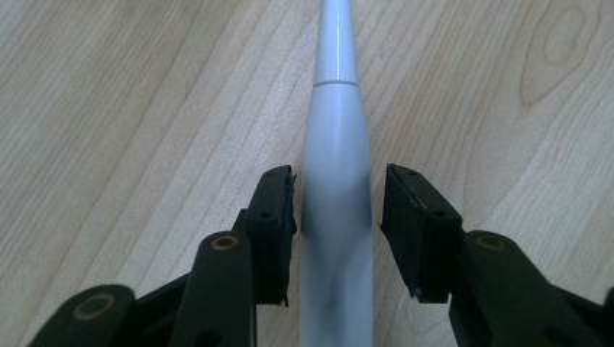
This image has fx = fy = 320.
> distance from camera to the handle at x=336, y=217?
9.0 cm
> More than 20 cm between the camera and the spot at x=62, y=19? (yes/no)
No
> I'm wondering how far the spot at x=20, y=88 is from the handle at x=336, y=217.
13.3 cm
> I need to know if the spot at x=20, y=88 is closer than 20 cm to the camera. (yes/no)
Yes
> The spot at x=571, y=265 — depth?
12.2 cm
